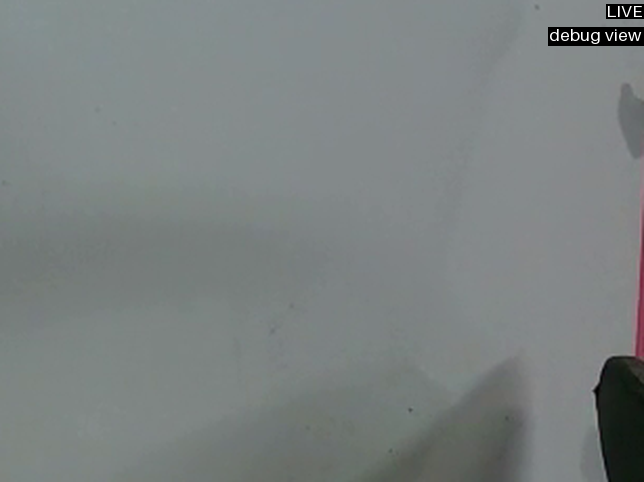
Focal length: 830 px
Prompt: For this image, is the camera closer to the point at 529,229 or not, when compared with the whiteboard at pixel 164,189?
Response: No

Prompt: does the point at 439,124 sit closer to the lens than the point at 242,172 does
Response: No

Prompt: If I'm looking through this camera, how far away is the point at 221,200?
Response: Around 24.9 cm

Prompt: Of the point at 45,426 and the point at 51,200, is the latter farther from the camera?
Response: Yes

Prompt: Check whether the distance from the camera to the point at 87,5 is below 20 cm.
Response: No

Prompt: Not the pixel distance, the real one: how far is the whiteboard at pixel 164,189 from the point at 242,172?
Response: Around 2.5 cm

